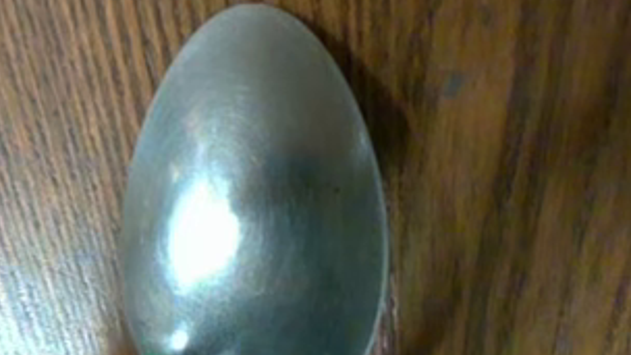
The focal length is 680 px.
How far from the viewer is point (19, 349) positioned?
0.08 metres

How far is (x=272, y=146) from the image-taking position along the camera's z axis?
0.207 ft

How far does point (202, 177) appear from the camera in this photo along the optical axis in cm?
6.3

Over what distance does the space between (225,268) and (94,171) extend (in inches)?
0.86

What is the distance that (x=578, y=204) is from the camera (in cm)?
8.2

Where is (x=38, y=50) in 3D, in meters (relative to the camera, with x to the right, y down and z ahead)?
(-0.029, -0.013, 0.068)

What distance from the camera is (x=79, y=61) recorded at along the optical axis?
6.9cm

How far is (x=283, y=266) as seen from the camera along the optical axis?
2.52 inches

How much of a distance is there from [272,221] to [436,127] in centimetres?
2.4

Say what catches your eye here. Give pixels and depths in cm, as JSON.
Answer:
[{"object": "metal spoon", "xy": [252, 258], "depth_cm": 6.4}]

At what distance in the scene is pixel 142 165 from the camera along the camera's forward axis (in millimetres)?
68

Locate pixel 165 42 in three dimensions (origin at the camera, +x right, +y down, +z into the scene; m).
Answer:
(-0.016, -0.014, 0.069)

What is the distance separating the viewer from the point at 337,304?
68mm

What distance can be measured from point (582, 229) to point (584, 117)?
0.01m

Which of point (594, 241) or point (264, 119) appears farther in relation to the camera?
point (594, 241)

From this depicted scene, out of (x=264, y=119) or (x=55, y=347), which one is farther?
(x=55, y=347)

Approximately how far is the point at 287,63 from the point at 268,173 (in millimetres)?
11
